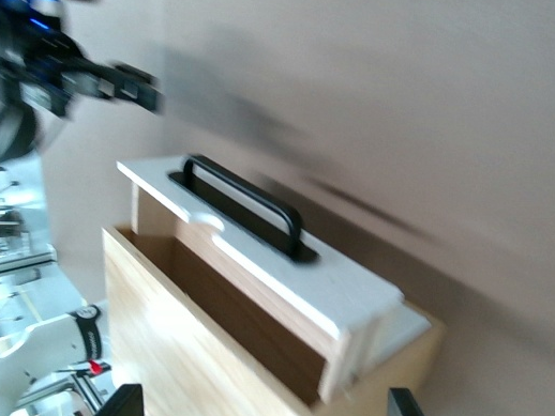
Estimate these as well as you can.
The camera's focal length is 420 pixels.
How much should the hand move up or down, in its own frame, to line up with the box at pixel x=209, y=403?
You'd move 111 mm down.

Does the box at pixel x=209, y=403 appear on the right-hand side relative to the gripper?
no

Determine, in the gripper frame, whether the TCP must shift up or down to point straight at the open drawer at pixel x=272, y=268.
Shift up.

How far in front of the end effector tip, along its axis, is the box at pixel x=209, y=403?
Estimated 205 mm.

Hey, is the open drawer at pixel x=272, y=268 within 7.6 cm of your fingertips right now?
no

